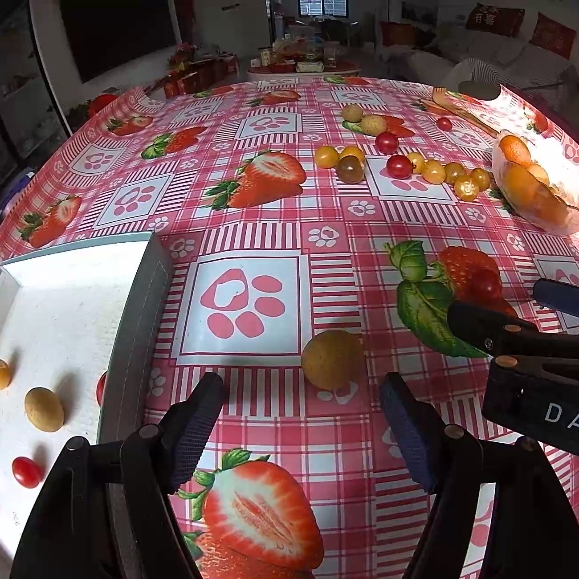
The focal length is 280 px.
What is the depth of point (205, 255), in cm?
16.9
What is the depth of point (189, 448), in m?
0.076
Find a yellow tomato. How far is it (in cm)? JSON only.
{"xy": [327, 155], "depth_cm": 20.2}
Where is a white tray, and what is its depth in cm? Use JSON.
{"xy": [70, 312], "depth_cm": 14.7}
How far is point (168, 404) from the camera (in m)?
0.120
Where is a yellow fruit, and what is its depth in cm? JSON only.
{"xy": [332, 358], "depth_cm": 11.0}
